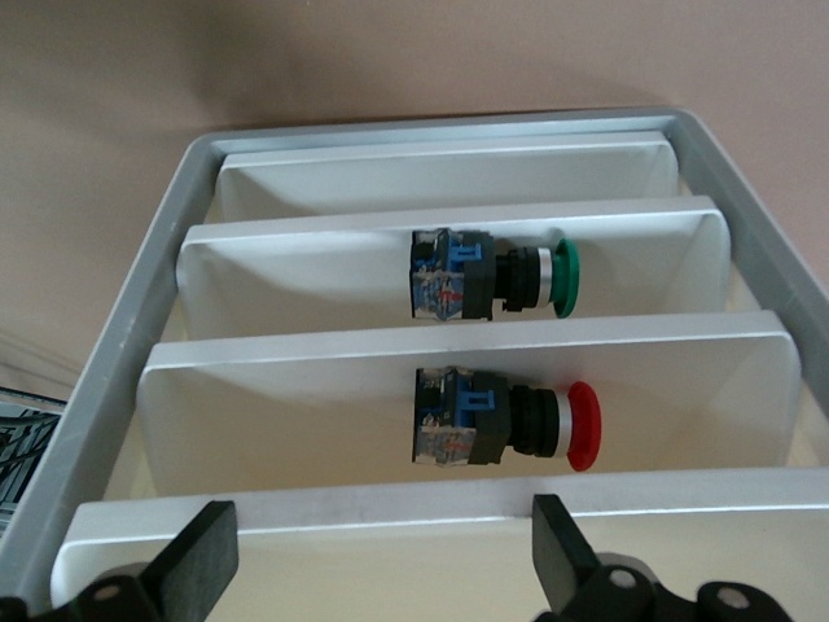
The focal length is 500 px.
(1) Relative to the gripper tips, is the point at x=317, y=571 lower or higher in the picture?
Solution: lower
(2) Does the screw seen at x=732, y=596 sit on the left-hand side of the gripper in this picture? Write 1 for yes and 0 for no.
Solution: 0
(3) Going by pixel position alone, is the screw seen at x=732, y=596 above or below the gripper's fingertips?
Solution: below
